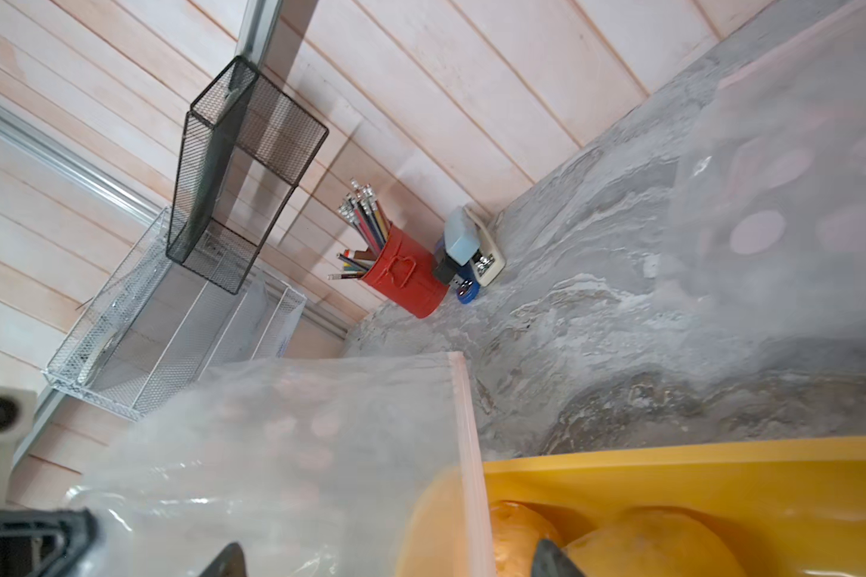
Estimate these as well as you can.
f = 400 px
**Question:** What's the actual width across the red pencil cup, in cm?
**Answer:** about 11.1 centimeters

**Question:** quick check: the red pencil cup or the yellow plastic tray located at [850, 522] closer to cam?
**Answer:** the yellow plastic tray

